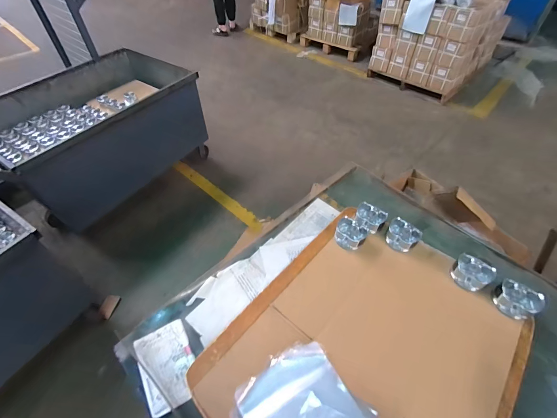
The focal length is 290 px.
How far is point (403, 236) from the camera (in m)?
0.754
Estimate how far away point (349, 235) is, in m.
0.760
